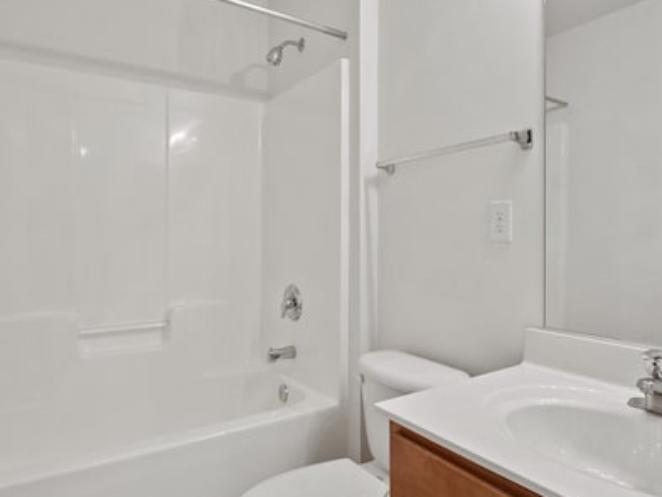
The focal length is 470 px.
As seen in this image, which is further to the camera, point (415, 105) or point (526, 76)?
point (415, 105)

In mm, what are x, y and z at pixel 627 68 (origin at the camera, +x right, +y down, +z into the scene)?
(729, -443, 1097)

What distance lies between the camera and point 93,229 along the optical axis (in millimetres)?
2155

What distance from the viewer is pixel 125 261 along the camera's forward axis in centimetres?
222

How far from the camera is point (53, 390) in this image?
2049mm

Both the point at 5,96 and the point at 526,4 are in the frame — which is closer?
the point at 526,4

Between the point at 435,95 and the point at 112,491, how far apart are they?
1615 millimetres

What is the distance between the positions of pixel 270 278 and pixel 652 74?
1.87m

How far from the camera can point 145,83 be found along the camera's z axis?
229cm

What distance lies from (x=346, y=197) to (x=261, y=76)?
3.59ft

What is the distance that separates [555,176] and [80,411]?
2094 mm

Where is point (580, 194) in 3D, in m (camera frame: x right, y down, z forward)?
(0.66, -0.14, 1.20)

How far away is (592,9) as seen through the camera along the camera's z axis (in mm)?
1159

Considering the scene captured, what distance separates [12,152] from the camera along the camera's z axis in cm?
199

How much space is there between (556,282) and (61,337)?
1.98 meters

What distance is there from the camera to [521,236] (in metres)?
1.33

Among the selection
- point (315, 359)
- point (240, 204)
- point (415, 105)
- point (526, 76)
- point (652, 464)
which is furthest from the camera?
point (240, 204)

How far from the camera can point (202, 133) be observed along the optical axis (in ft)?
7.77

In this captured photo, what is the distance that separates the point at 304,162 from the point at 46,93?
3.74 ft

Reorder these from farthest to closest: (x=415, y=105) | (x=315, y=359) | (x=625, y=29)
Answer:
1. (x=315, y=359)
2. (x=415, y=105)
3. (x=625, y=29)

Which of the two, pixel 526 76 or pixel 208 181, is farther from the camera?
pixel 208 181

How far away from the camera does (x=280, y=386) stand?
2164mm

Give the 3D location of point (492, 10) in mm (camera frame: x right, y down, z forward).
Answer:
(498, -728, 1381)
